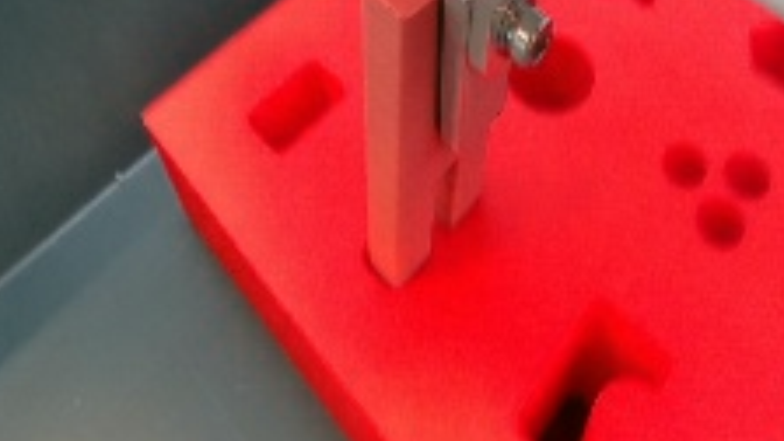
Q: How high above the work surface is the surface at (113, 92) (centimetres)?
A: 2.7
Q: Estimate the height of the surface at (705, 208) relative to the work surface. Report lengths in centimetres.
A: 4.8
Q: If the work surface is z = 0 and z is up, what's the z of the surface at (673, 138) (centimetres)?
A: 5.0
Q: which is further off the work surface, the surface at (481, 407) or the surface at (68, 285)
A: surface at (481, 407)
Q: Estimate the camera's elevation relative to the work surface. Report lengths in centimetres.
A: 19.6
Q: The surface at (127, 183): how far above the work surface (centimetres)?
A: 0.0
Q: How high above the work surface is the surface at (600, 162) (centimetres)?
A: 4.9
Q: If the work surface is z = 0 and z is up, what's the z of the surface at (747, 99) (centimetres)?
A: 5.0
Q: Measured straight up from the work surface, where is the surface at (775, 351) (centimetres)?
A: 5.0
